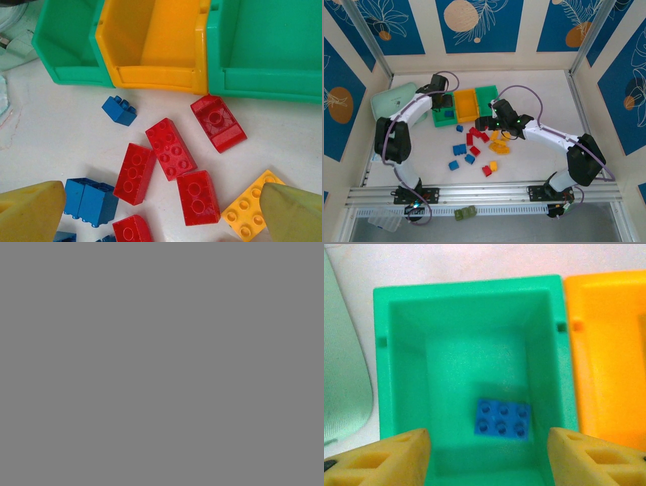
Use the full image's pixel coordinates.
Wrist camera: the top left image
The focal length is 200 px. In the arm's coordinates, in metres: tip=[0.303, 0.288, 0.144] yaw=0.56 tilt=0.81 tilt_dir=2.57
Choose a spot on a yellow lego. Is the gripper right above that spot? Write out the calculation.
Yellow lego: pixel (246, 211)
Spot straight below the gripper: (208, 181)
Gap right in the image ≈ 0.031 m
Gap up in the image ≈ -0.028 m
Image right, in the arm's axes = (cos(yaw), sin(yaw)) = (cos(0.56), sin(0.56)) = (0.847, 0.531)
Image up, in the arm's axes = (-sin(yaw), cos(yaw)) = (-0.531, 0.847)
Move = gap right * image right + gap up * image up = 0.031 * (0.847, 0.531) + (-0.028) * (-0.531, 0.847) = (0.041, -0.007) m
Goal = tip + move = (0.303, 0.288) + (0.041, -0.007) = (0.344, 0.281) m
Distance to move = sqrt(0.041^2 + (-0.007)^2) = 0.042 m
Lined up (within 0.02 m)? 0.042 >= 0.02, so no
